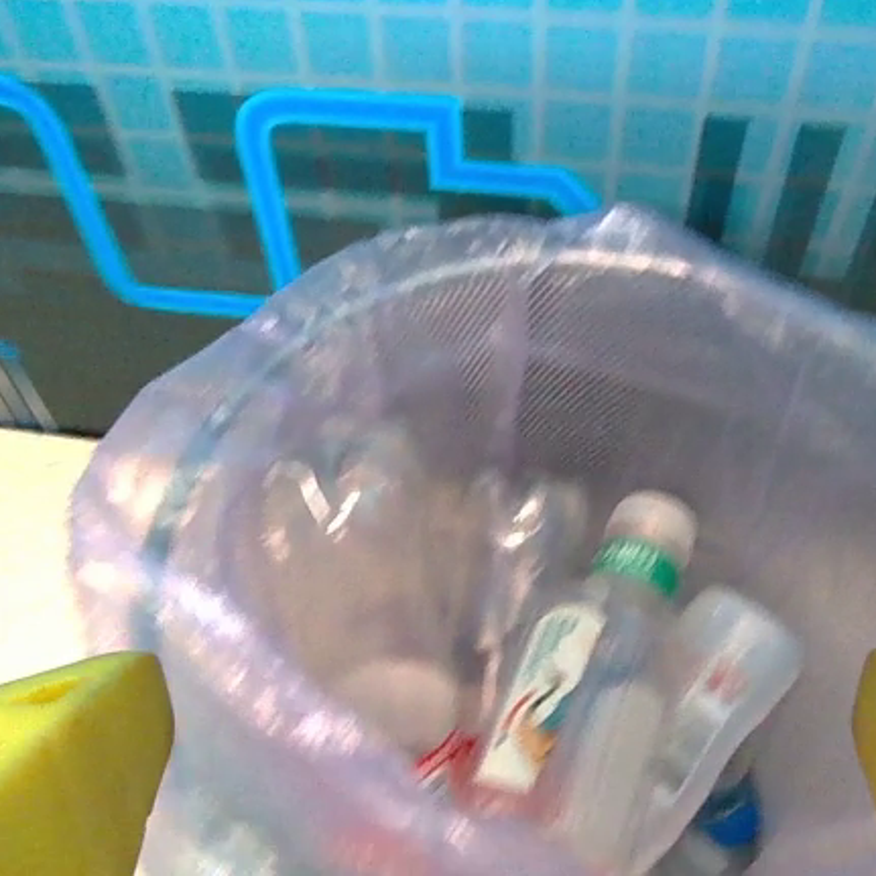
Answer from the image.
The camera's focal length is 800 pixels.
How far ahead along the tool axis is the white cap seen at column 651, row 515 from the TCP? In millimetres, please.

239 millimeters.

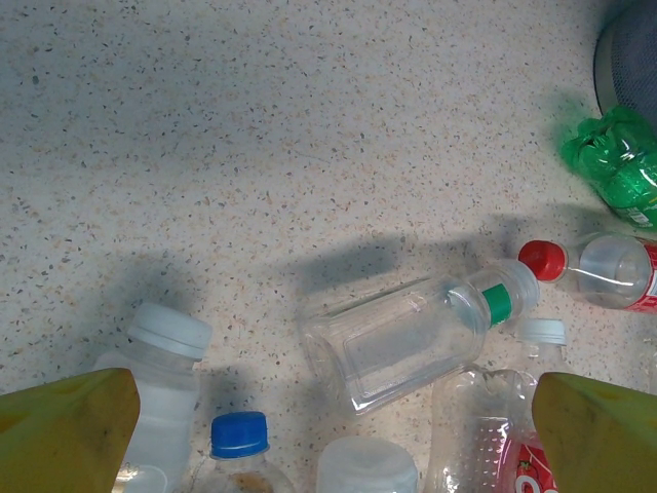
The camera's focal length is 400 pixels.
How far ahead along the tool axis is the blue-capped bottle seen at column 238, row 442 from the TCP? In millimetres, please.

71 millimeters.

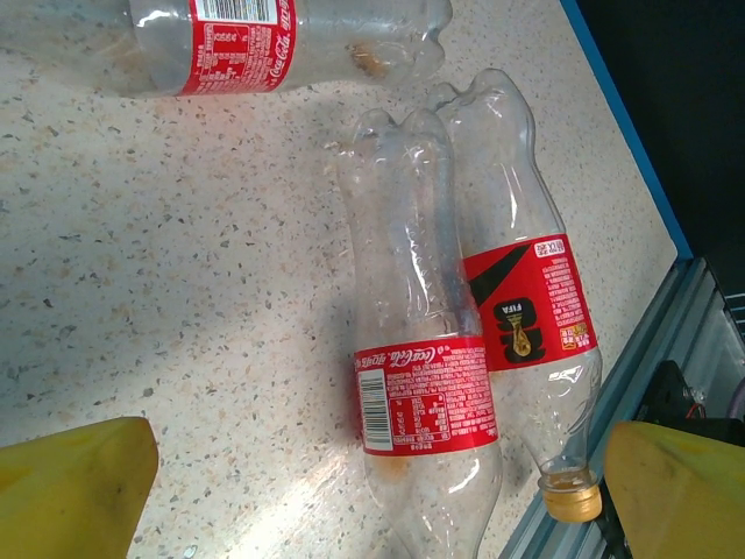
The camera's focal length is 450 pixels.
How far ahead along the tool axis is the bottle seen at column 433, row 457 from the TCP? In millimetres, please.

62 millimeters.

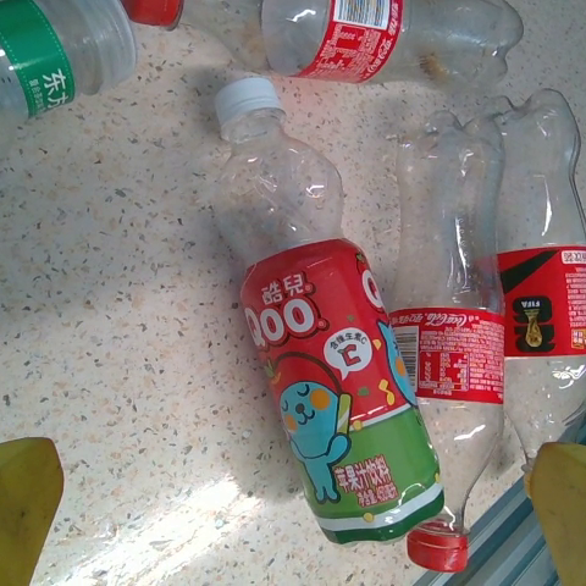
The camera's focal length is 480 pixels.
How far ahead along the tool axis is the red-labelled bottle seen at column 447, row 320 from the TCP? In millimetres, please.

139 millimeters.

